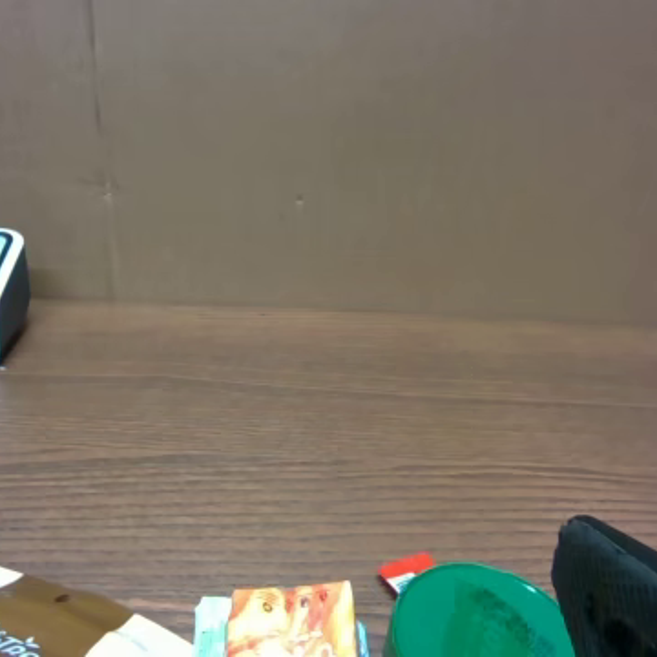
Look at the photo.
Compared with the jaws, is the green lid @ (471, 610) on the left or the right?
right
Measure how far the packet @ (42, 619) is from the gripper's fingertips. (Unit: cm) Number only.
22.4
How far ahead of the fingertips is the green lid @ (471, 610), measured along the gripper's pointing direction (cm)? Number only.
7.2
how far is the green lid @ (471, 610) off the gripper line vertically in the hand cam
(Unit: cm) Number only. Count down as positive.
10.1
